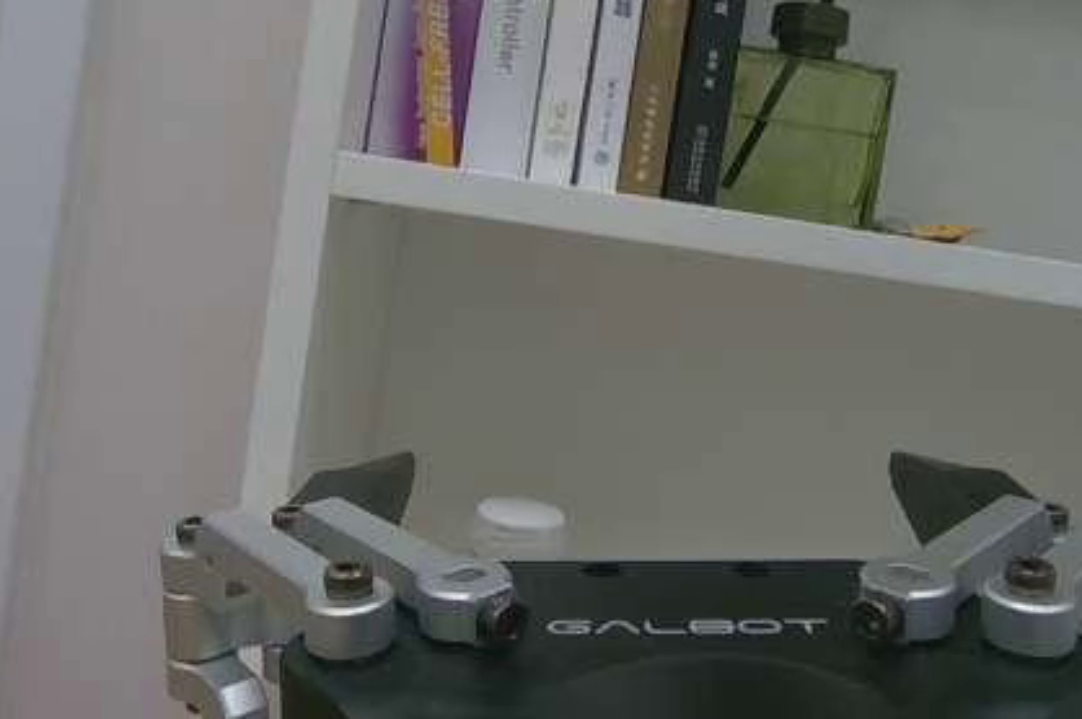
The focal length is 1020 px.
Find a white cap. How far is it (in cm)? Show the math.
Position in the image: (513, 528)
Edges: (472, 528), (565, 528)
Apparent size = 565 - 472 = 93 px
Actual size ≈ 4.0 cm
Distance from the camera = focal length · actual size / apparent size = 1020 · 4.0 / 93 = 43.9 cm
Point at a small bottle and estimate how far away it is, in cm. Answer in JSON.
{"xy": [808, 109], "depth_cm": 52.6}
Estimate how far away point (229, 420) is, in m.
0.645
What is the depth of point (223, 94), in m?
0.639
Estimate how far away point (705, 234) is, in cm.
41.0
